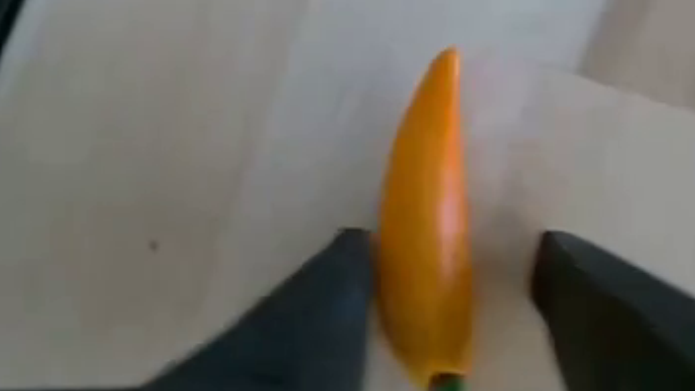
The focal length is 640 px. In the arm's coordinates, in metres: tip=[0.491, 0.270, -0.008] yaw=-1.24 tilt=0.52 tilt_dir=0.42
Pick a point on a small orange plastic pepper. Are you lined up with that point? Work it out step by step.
Small orange plastic pepper: pixel (427, 235)
Spot straight below the gripper: (471, 257)
Offset right in the picture ≈ -0.008 m
Offset up in the picture ≈ 0.003 m
Picture right, in the arm's axes = (cos(yaw), sin(yaw)) = (cos(-1.24), sin(-1.24)) = (0.325, -0.946)
Picture up, in the arm's axes = (-sin(yaw), cos(yaw)) = (0.946, 0.325)
Move = offset right × picture right + offset up × picture up = -0.008 × (0.325, -0.946) + 0.003 × (0.946, 0.325) = (0.000, 0.009) m
New position = tip + move = (0.491, 0.270) + (0.000, 0.009) = (0.491, 0.279) m
Distance to move = √(0.000² + 0.009²) = 0.009 m
Lined up (within 0.02 m)? 0.009 < 0.02, so yes
